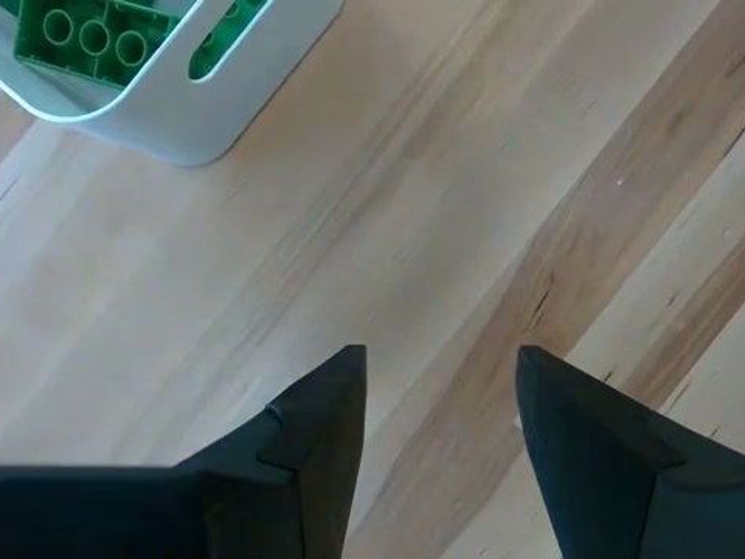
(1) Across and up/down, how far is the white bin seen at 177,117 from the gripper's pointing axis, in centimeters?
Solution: 9 cm left, 5 cm up
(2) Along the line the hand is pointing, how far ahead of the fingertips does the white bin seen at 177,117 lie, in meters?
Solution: 0.10 m
